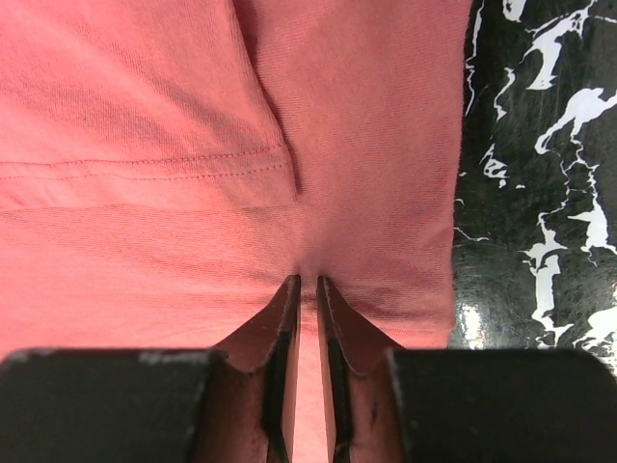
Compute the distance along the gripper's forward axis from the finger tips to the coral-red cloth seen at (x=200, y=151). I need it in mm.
That'd be 25 millimeters.

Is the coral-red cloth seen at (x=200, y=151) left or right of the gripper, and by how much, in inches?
Probably 1.5 inches to the left.

